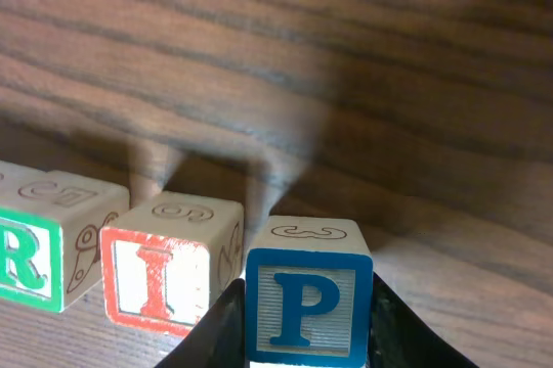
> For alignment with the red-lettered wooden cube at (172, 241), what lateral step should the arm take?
That's 3.0 cm left.
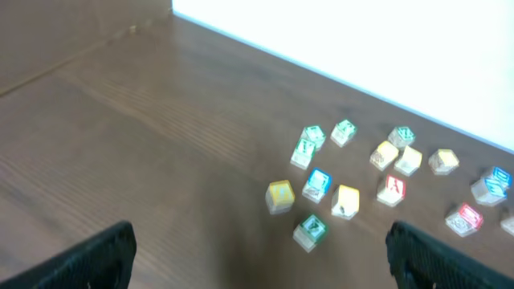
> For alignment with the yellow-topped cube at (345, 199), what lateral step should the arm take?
That's 12.4 cm right.
